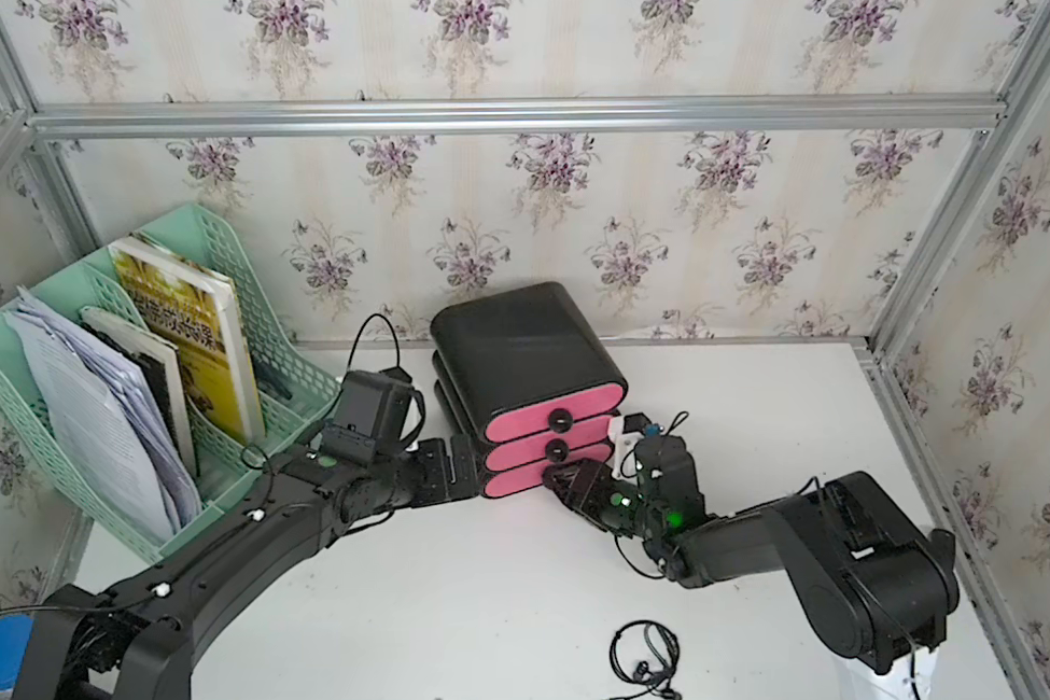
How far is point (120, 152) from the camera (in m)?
1.02
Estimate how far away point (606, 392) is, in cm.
95.5
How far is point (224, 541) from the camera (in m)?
0.54
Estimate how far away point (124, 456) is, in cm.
87.7
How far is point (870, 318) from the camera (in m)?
1.25
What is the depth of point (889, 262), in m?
1.17
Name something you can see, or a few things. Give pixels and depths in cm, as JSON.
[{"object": "white paper stack", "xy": [89, 395], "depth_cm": 85.1}, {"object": "black drawer cabinet", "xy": [497, 350], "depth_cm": 99.8}]
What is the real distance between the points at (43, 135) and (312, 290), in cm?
39.5
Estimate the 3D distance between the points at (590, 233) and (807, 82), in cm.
32.9
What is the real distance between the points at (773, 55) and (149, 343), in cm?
81.9
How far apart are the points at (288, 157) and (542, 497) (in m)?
0.56
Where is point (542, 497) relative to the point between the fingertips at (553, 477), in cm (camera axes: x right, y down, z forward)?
-1.3, 2.7, 1.2
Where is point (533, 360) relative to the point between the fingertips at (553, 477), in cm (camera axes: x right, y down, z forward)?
-2.8, -15.1, -3.9
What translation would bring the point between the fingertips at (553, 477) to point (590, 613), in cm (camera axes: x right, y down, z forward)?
3.7, 15.6, -8.9
